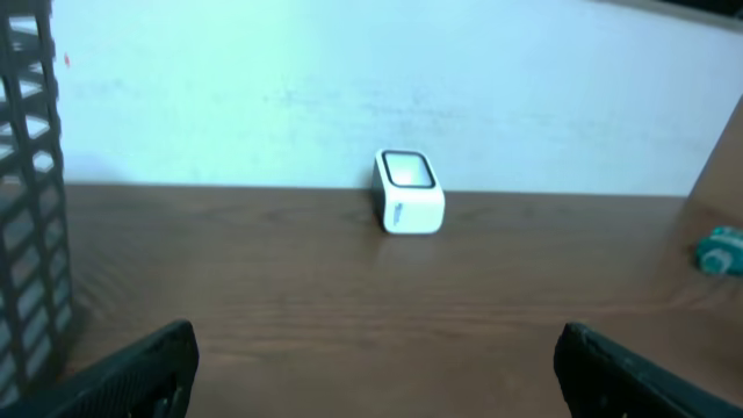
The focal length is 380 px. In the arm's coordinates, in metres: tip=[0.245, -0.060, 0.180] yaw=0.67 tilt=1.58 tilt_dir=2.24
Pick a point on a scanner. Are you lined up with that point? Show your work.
Scanner: pixel (409, 193)
Going straight down, the gripper lands: below the picture
Gap right in the picture ≈ 0.069 m
Gap up in the picture ≈ 0.403 m
Picture right, in the arm's axes = (cos(yaw), sin(yaw)) = (cos(0.67), sin(0.67)) = (0.784, 0.621)
Picture up, in the arm's axes = (-sin(yaw), cos(yaw)) = (-0.621, 0.784)
Move = gap right × picture right + gap up × picture up = 0.069 × (0.784, 0.621) + 0.403 × (-0.621, 0.784) = (-0.196, 0.359) m
Target = tip + move = (0.245, -0.060) + (-0.196, 0.359) = (0.049, 0.299) m
Distance to move = √((-0.196)² + 0.359²) = 0.409 m
Lined up (within 0.02 m)? 0.409 ≥ 0.02, so no
